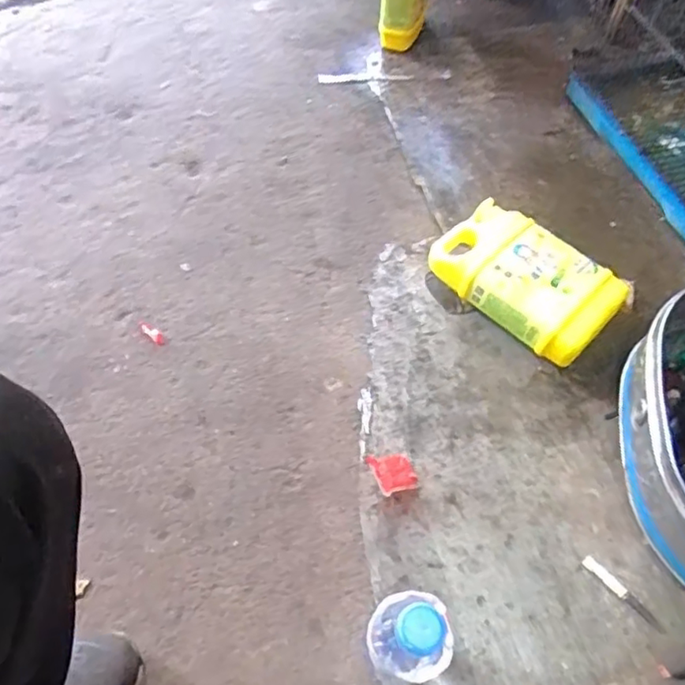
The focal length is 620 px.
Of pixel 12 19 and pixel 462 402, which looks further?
pixel 12 19

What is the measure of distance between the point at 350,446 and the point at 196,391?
0.654 feet

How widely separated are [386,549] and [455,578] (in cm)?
7.6

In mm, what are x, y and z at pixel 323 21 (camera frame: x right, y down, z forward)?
(-34, -596, 1147)

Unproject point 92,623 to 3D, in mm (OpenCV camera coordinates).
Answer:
(-244, 275, 604)

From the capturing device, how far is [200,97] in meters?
1.019

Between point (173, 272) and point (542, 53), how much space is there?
793 millimetres

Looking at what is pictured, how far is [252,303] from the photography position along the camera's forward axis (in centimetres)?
81.3

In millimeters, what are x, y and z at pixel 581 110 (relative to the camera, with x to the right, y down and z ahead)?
(387, -376, 1001)

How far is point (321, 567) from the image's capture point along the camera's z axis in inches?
25.11

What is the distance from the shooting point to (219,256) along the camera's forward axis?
85.3 cm

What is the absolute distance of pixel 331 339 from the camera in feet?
2.588

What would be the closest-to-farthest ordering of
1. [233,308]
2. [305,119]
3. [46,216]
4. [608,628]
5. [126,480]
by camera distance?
[608,628] → [126,480] → [233,308] → [46,216] → [305,119]

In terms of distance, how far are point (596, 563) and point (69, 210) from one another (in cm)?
83.1

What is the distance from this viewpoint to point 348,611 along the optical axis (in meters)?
0.618

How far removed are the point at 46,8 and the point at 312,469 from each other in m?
1.028

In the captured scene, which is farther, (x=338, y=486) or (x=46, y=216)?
(x=46, y=216)

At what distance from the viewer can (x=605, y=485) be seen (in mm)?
692

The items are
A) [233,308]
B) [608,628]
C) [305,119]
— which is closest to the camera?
[608,628]

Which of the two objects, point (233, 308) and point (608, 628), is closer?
point (608, 628)

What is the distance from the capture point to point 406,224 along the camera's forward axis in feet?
2.928

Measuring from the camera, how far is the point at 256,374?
2.486 feet

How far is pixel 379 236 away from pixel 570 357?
0.314 meters
